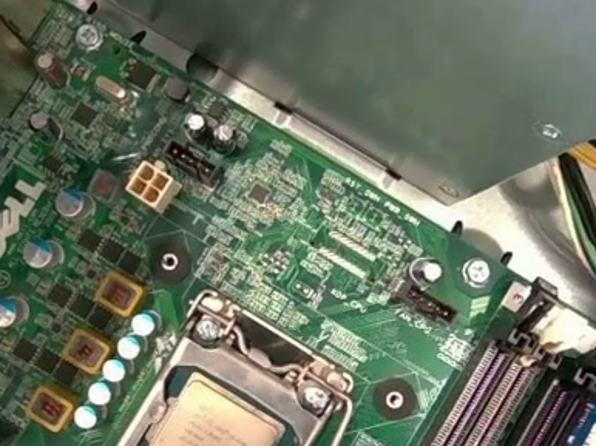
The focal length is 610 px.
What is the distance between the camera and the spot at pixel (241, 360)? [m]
I'd estimate 0.171m.
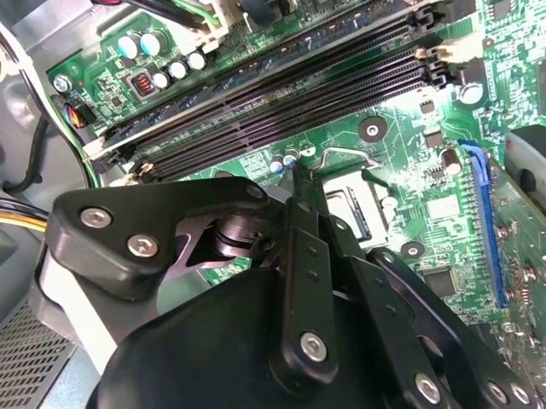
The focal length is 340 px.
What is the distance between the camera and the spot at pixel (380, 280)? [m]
I'd estimate 0.095m.
